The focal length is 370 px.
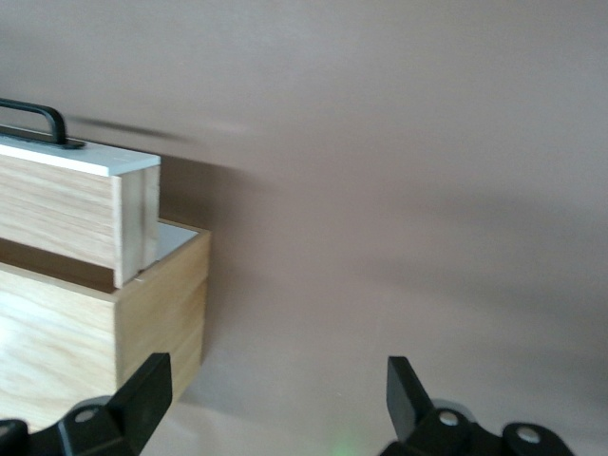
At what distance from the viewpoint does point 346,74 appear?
1.386ft

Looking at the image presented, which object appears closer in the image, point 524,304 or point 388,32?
point 388,32

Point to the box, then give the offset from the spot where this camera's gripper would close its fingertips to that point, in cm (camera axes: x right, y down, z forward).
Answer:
(96, 352), offset (-20.0, 6.4, 20.3)

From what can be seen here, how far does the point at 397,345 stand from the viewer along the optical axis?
0.527 meters

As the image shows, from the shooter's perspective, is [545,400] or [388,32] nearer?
[388,32]

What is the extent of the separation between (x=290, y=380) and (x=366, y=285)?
214 millimetres

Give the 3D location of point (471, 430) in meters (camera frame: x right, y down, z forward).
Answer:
(0.045, 0.055, 0.100)

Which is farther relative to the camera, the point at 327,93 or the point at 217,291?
the point at 217,291

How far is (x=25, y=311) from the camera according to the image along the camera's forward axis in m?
0.369

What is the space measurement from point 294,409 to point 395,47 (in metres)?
0.553

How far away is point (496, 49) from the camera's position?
0.385m

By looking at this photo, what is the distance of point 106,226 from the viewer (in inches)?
14.46

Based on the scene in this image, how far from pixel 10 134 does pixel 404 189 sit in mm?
429

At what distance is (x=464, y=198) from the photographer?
1.447 feet

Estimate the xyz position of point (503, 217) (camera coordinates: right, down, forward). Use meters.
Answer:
(0.237, -0.015, 0.439)

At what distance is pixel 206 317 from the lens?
58.2 centimetres

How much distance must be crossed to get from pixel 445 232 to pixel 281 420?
16.48 inches

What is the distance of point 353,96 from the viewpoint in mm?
429
